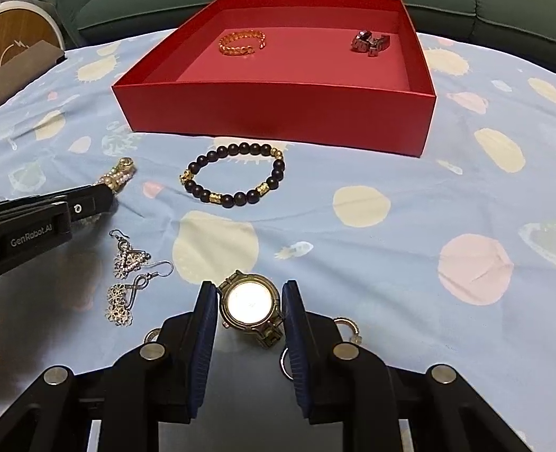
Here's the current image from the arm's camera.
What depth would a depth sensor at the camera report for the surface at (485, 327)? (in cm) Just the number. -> 14
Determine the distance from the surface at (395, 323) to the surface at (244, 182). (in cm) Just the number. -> 13
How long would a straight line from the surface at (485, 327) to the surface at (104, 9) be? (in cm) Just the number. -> 135
